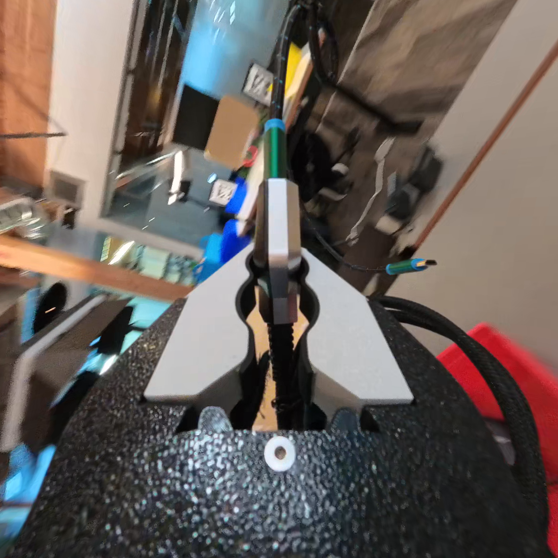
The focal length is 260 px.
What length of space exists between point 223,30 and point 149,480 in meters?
4.12

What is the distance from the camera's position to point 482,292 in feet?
1.43

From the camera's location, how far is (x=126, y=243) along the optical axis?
3974 mm

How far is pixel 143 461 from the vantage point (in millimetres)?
49

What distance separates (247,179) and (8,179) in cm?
318.4

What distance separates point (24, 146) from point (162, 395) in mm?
4463

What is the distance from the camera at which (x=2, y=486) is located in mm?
4402

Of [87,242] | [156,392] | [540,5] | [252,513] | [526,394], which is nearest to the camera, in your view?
[252,513]

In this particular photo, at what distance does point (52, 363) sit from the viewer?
17.99 inches

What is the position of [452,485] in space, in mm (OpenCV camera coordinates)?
(31, 37, 47)

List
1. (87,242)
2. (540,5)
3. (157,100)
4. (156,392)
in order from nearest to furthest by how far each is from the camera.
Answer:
(156,392)
(540,5)
(157,100)
(87,242)

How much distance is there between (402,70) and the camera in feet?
6.94

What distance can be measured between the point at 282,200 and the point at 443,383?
81 mm

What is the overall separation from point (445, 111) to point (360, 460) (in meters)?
2.11

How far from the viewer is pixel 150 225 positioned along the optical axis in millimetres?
3871

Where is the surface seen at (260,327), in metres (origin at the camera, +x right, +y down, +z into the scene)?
(-0.042, 0.111, 0.597)

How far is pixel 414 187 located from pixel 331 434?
2.205ft

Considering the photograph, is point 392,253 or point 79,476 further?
point 392,253

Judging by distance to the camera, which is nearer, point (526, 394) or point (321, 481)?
point (321, 481)

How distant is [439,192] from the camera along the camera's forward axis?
0.57 meters

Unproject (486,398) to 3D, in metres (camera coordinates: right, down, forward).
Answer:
(0.298, 0.170, 0.377)

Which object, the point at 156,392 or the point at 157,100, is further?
the point at 157,100

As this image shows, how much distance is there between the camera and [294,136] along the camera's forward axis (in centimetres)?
156.6
